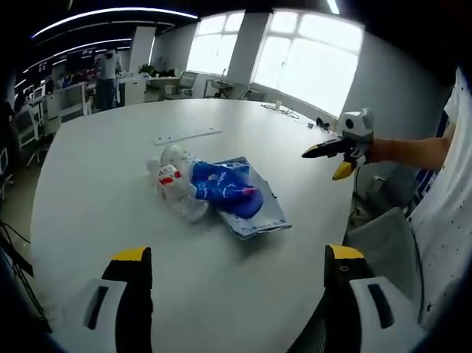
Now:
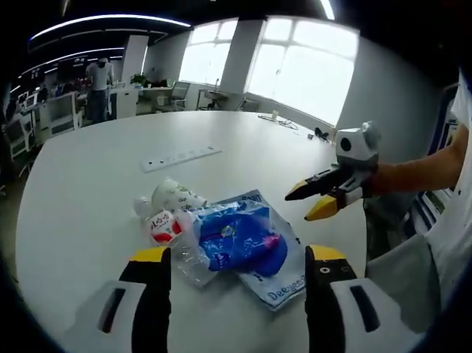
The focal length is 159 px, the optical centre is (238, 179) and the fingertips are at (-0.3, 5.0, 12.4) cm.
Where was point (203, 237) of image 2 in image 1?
[194, 177]
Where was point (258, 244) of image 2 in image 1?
[237, 190]
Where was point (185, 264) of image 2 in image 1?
[180, 202]
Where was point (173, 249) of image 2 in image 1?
[173, 192]
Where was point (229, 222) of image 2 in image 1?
[215, 171]
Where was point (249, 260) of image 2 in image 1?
[228, 200]
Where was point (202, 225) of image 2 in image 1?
[194, 166]
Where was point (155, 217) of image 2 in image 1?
[162, 167]
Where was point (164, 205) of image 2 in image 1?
[170, 162]
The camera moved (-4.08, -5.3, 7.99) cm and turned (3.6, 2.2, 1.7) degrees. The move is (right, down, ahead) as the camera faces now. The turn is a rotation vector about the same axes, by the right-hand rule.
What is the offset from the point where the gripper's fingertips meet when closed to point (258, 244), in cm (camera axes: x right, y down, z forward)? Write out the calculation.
In image 1: (237, 190)
Lens distortion: too large to triangulate
Depth ~ 20.8 cm
Right of the camera ~ 2.9 cm
Down from the camera ~ 9.1 cm
Offset = (right, down, depth) - fingertips = (2.9, 9.1, 20.8) - (-0.3, 5.0, 12.4) = (3.2, 4.1, 8.4) cm
Is that point where the fingertips would close? no
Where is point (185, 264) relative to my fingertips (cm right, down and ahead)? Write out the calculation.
In image 1: (180, 202)
Lens distortion: too large to triangulate
Depth ~ 17.8 cm
Right of the camera ~ -6.9 cm
Down from the camera ~ 11.2 cm
Offset = (right, down, depth) - fingertips = (-6.9, 11.2, 17.8) - (-0.3, 5.0, 12.4) = (-6.6, 6.2, 5.4) cm
Is that point where the fingertips would close? no
